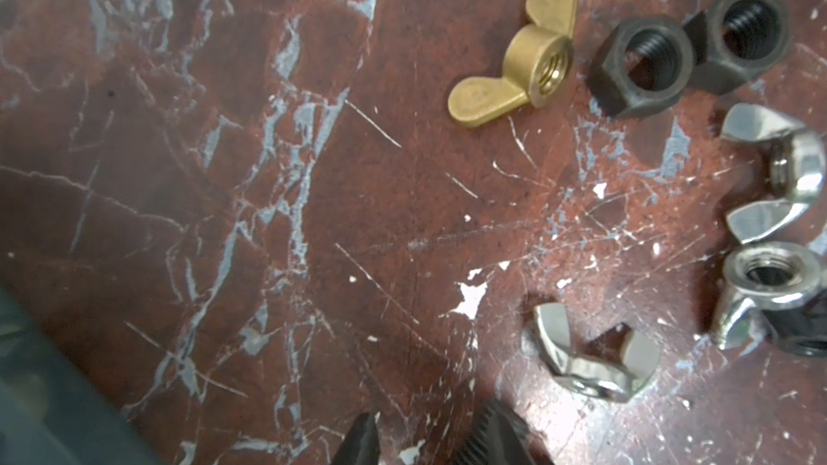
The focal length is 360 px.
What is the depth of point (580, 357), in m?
0.098
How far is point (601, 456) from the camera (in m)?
0.114
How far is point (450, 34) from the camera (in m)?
0.112
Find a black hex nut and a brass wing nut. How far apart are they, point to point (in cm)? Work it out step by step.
Black hex nut: pixel (643, 62), depth ≈ 11.2 cm
Brass wing nut: pixel (540, 51), depth ≈ 9.3 cm
Offset across the image ≈ 3.8 cm
Depth offset = 11.2 - 9.3 = 1.9 cm
Total distance = sqrt(offset across the image^2 + depth offset^2) = sqrt(3.8^2 + 1.9^2) = 4.2 cm
